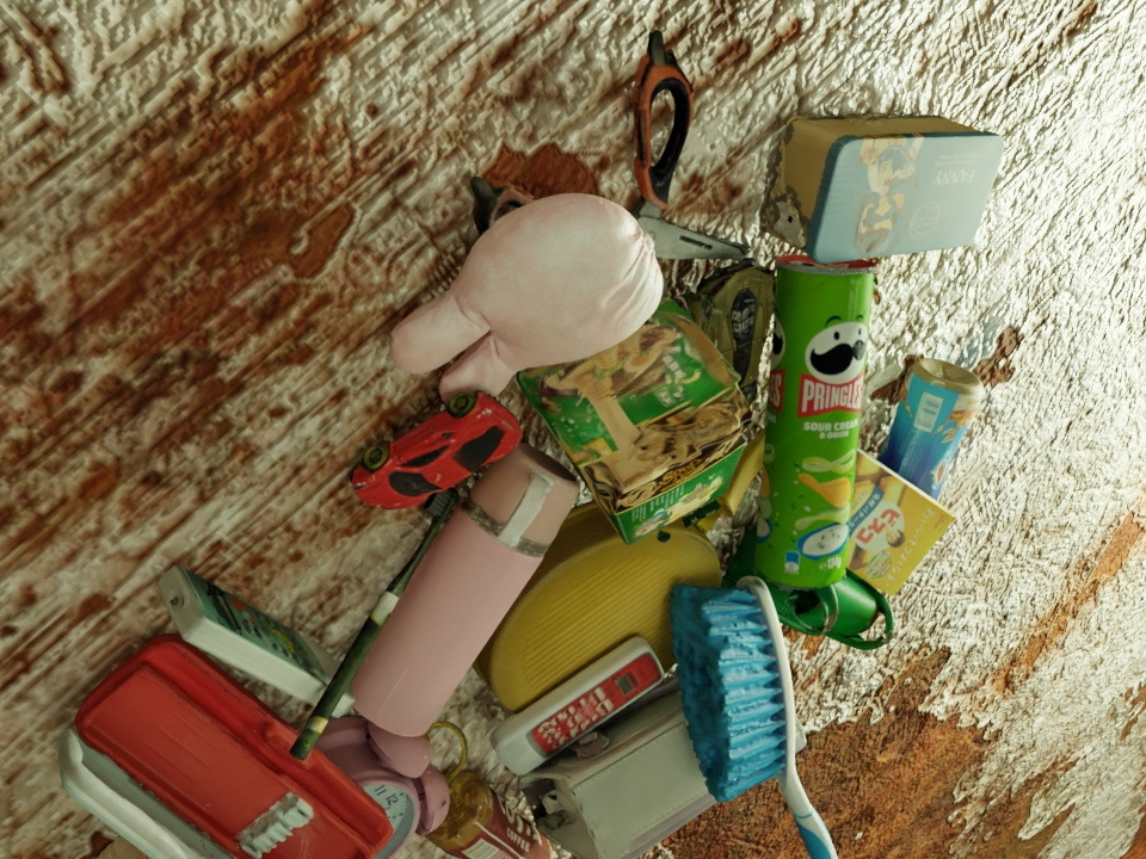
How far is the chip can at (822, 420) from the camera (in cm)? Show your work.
Edge pixels: (826, 264), (801, 588)
True size across the line of sight ≈ 23.3 cm
Size in the image = √((826 - 801)² + (588 - 264)²) = 325 px
Focal length ≈ 1100 px
Distance from the camera = focal length · true size / size in the image = 1100 · 23.3 / 325 = 78.9 cm
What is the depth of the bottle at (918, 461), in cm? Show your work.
Edge pixels: (942, 360), (883, 593)
True size across the line of sight ≈ 21.0 cm
Size in the image = √((942 - 883)² + (593 - 360)²) = 240 px
Distance from the camera = focal length · true size / size in the image = 1100 · 21.0 / 240 = 96.2 cm
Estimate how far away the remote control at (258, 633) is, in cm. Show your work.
Edge pixels: (157, 586), (328, 683)
True size across the line of sight ≈ 11.6 cm
Size in the image = √((328 - 157)² + (683 - 586)²) = 197 px
Distance from the camera = focal length · true size / size in the image = 1100 · 11.6 / 197 = 64.8 cm
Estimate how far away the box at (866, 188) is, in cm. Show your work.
Edge pixels: (766, 187), (992, 185)
True size across the line of sight ≈ 15.7 cm
Size in the image = √((992 - 766)² + (187 - 185)²) = 226 px
Distance from the camera = focal length · true size / size in the image = 1100 · 15.7 / 226 = 76.4 cm
